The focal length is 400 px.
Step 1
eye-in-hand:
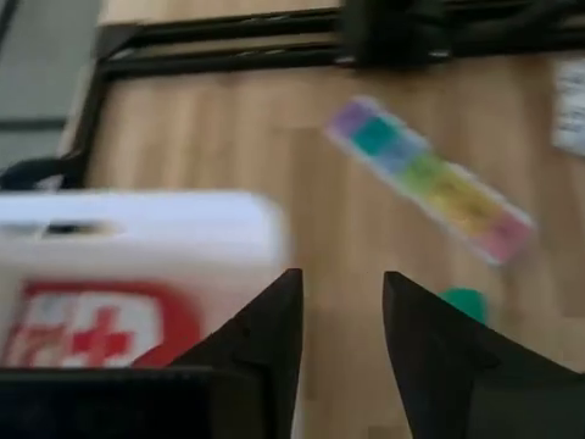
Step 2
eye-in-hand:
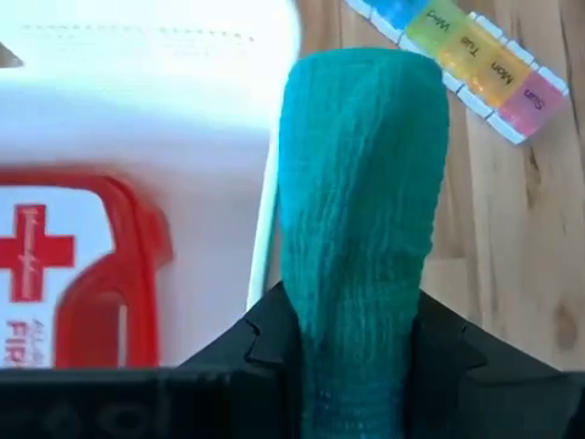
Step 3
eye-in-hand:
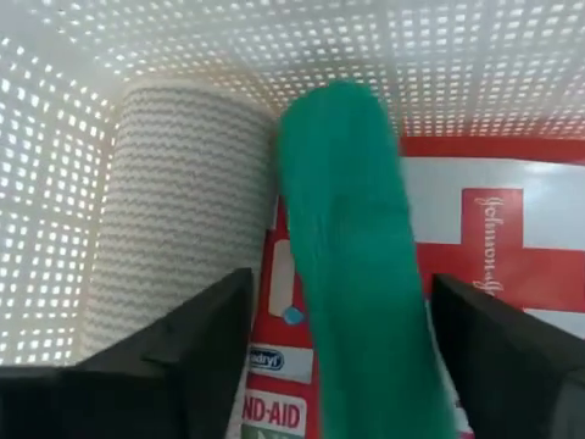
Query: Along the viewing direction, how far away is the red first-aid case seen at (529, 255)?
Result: ~4.5 inches
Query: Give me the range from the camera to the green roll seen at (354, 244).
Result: ~3.8 inches
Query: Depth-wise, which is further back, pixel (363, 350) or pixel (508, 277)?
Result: Pixel (508, 277)
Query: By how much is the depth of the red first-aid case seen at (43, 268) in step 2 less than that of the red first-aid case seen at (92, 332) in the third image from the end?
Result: 3.3 inches
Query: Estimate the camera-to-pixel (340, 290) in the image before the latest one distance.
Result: ~2.8 inches
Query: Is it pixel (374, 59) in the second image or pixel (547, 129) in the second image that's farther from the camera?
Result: Pixel (547, 129) in the second image
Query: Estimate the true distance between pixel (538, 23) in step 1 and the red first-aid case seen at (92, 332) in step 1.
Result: ~21.4 inches
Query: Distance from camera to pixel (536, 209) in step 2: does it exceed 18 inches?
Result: No
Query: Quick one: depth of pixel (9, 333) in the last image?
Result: ~4.1 inches
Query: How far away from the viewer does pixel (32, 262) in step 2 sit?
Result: ~9.1 inches
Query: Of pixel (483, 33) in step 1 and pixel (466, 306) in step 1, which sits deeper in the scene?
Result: Pixel (483, 33) in step 1
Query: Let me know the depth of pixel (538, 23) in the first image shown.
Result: ~16.9 inches
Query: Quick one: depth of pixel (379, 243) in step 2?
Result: ~2.9 inches
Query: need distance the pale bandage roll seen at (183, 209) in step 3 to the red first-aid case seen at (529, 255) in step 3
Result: ~4.1 inches
